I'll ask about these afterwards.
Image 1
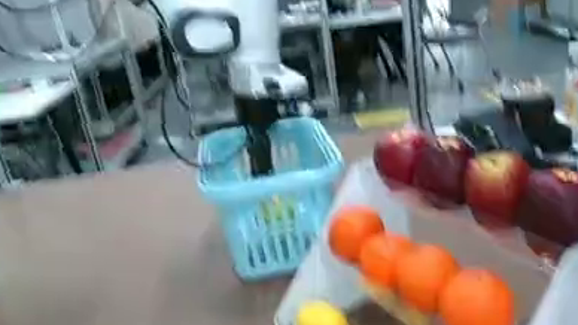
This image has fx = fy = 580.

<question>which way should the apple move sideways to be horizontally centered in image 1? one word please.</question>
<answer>left</answer>
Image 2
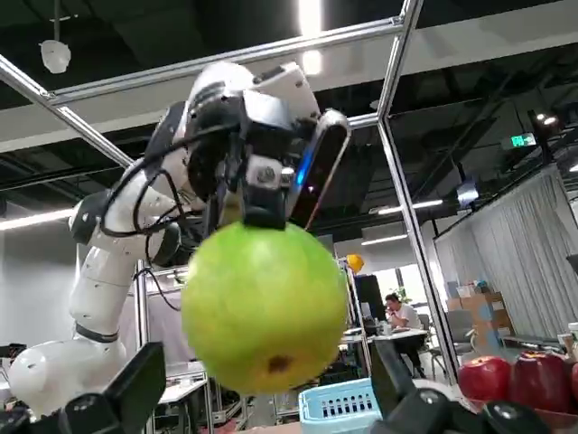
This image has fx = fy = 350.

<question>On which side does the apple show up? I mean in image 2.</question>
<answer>right</answer>
